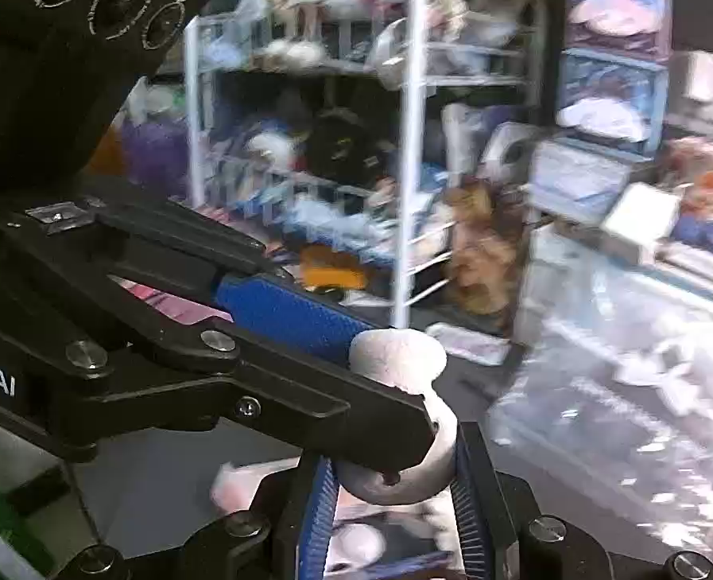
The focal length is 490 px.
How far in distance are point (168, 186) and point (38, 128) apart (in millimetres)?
670

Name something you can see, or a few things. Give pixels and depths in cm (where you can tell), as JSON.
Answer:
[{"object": "white wire rack", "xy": [381, 126]}, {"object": "plush toy", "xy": [404, 492], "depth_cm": 11.4}]

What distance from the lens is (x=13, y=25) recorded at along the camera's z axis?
0.07 metres

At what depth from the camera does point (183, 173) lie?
70.3 centimetres

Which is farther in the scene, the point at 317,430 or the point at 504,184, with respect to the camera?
the point at 504,184

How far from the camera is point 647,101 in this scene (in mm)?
342

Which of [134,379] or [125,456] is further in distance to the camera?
[125,456]

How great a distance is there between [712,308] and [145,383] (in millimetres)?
400

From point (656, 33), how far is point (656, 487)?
1.193 ft

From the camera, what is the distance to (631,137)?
353mm

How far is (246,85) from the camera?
0.64 meters

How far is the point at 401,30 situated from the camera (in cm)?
35.5

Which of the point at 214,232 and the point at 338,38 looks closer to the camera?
the point at 214,232

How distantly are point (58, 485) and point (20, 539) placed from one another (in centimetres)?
44.5

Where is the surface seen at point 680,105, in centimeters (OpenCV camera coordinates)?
(35.2, -20.9, 42.5)

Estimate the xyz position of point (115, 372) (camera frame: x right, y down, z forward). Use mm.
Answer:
(-38, 12, 69)

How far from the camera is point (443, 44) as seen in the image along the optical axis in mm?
385

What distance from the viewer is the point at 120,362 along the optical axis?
0.235 feet
